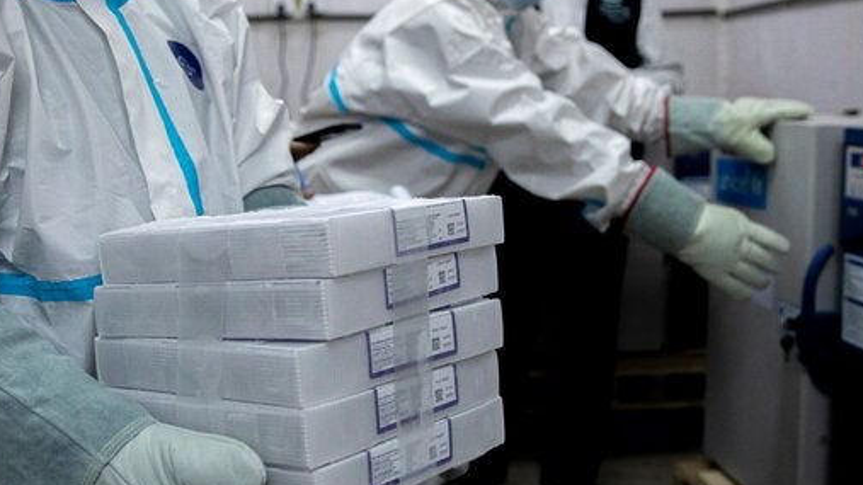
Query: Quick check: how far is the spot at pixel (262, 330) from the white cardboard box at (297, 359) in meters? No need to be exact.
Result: 0.04 m.
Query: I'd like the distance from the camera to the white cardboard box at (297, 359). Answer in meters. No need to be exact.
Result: 0.72 m.
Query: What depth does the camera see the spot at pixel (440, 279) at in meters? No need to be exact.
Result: 0.81 m.
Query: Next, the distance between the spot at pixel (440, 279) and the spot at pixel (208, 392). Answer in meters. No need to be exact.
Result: 0.22 m.
